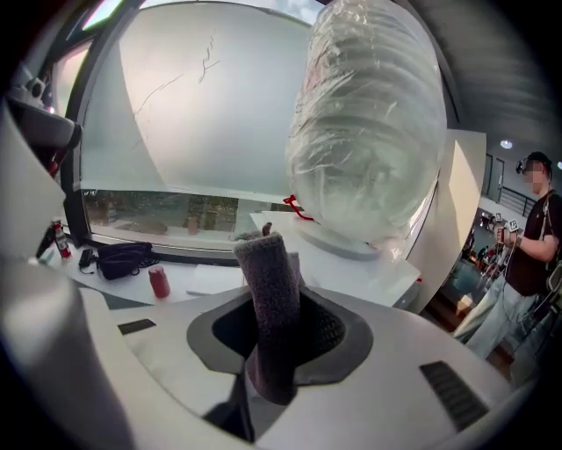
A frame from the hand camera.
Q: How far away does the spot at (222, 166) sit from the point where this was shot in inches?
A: About 23.8in from the camera.
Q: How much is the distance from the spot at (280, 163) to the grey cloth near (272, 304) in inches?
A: Around 28.5in.
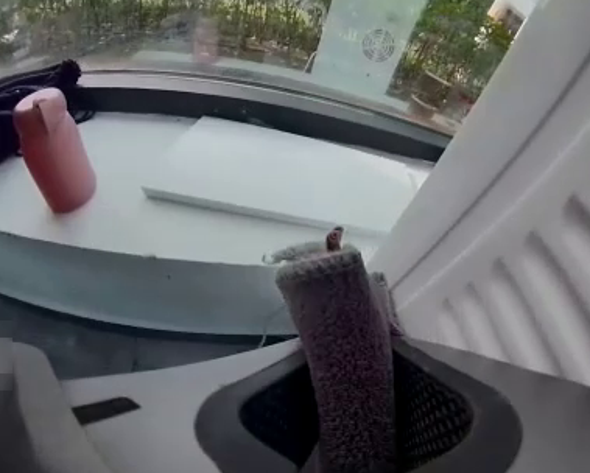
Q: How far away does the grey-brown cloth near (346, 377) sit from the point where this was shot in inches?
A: About 2.8in from the camera.
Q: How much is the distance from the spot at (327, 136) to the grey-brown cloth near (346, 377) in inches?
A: Around 17.5in.
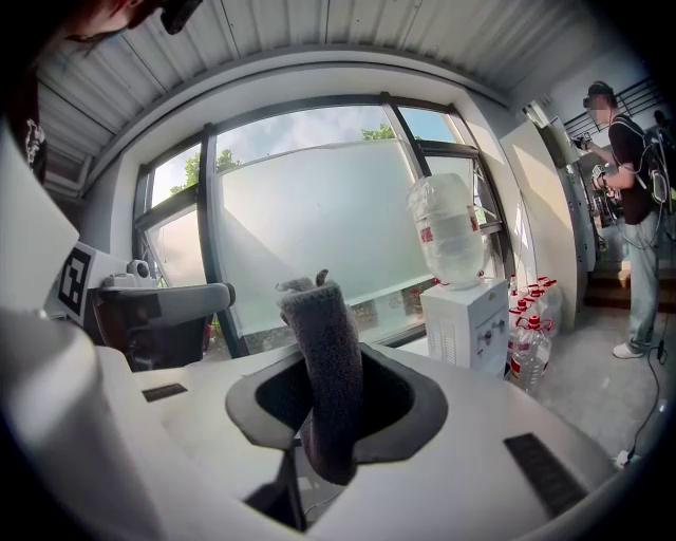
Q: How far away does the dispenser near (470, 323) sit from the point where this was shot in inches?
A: About 17.9in from the camera.
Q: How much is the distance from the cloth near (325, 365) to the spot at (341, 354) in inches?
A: Around 0.4in.
